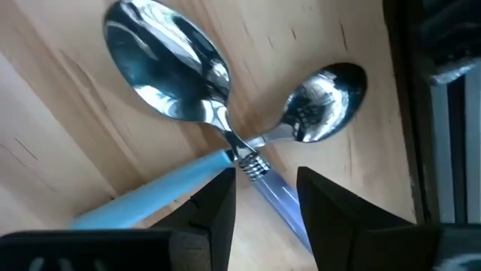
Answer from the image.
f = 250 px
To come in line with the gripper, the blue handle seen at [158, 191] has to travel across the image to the right.
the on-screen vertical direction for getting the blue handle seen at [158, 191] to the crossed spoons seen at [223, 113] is up
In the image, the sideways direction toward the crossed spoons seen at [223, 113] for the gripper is left.
